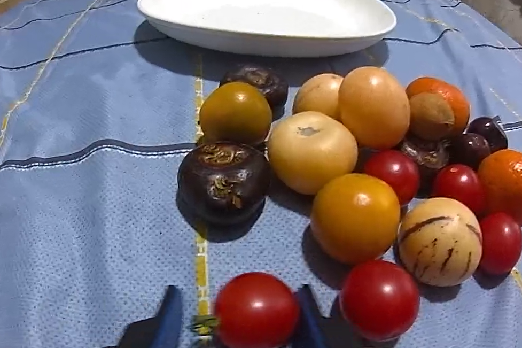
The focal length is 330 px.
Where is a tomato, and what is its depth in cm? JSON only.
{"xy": [257, 312], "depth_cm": 10.2}
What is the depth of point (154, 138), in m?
0.187
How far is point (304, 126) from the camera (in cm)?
14.6
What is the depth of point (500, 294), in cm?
11.9
